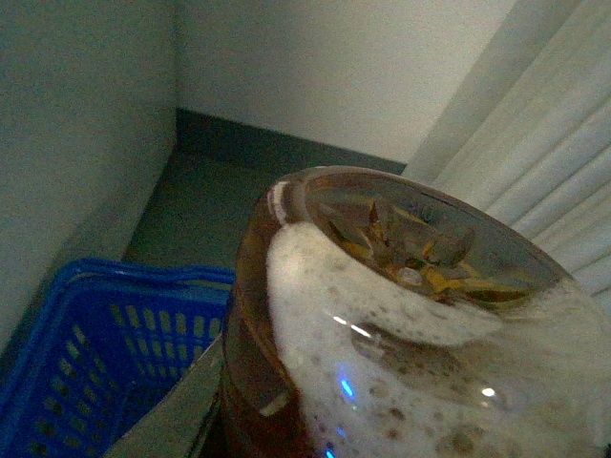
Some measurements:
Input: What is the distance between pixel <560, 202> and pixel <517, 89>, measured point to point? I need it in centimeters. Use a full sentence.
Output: Going straight from pixel <560, 202> to pixel <517, 89> covers 17.2 centimeters.
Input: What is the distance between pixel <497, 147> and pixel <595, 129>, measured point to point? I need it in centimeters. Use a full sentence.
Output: Going straight from pixel <497, 147> to pixel <595, 129> covers 11.2 centimeters.
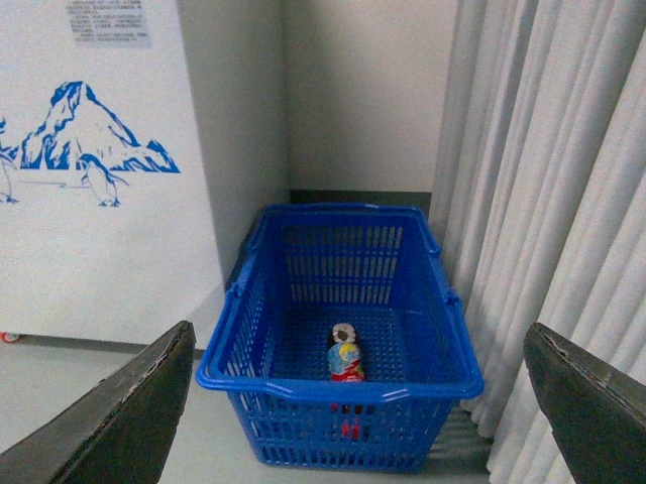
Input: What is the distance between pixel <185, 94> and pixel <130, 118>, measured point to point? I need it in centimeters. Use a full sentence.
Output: Going straight from pixel <185, 94> to pixel <130, 118> covers 8.0 centimeters.
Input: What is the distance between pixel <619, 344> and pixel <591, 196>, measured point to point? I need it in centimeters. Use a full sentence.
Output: Going straight from pixel <619, 344> to pixel <591, 196> covers 13.8 centimeters.
